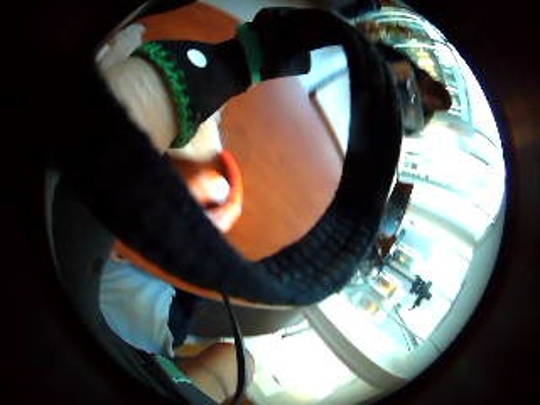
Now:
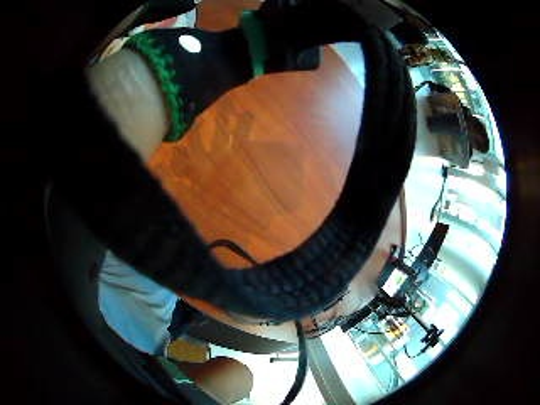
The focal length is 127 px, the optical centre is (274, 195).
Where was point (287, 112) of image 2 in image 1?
[224, 109]
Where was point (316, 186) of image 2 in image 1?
[258, 163]
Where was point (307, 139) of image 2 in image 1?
[244, 127]
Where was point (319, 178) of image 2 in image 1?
[259, 156]
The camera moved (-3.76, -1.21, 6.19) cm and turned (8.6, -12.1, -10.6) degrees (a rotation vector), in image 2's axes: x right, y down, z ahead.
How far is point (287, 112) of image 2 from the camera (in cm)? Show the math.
Same point in image 1: (224, 109)
Lens distortion: too large to triangulate
Depth by eye ≈ 16.1 cm
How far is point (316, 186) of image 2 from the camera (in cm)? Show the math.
Same point in image 1: (258, 163)
Lens distortion: small
With the camera's turn undone = (258, 163) rotated by (-8.6, 12.1, 10.6) degrees = (289, 183)
Shift in x = 289 − 316 = -27 px
Pixels from centre = 289 − 274 = 15 px
Depth = (focal length × move right − pixels from centre × move ahead) ÷ shift = (127 × (-3.76) − 15 × 6.19) ÷ (-27) = (-477.52 − 92.85) ÷ (-27) = -570.37 ÷ (-27) = 21.1 cm
